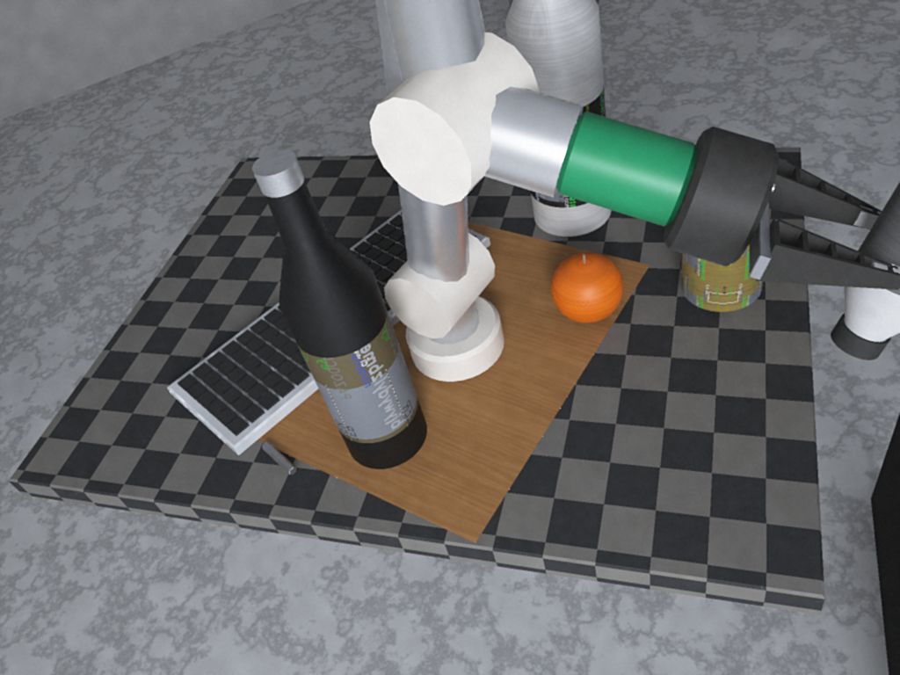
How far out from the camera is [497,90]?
0.448 m

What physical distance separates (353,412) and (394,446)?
0.059 metres

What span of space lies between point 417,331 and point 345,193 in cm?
35.5

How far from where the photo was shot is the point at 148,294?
3.137 ft

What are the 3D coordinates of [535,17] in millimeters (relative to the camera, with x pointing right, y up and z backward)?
(77, 289, -713)

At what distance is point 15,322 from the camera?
2210 mm

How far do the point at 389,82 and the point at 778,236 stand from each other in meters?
0.283

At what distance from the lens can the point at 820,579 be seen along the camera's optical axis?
564mm

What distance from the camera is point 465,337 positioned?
0.748 meters

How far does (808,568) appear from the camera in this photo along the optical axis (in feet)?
1.876

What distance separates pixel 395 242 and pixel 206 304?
0.233 metres

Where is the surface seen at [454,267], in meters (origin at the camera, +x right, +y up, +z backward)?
(0.004, 0.060, -0.681)

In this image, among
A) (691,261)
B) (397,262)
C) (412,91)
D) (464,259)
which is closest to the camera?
(412,91)

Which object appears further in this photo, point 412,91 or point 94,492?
point 94,492

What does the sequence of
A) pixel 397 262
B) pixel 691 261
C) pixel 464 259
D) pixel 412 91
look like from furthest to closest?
1. pixel 397 262
2. pixel 691 261
3. pixel 464 259
4. pixel 412 91

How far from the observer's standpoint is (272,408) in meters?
0.765

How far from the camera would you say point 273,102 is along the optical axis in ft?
9.292

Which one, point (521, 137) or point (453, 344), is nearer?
point (521, 137)

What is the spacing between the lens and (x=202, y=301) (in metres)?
0.927

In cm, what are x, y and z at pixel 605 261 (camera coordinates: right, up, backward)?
(14.8, 7.2, -75.1)

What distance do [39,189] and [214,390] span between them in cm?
232.9

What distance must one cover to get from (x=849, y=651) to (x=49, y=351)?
1.944 m

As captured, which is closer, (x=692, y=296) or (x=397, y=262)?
(x=692, y=296)
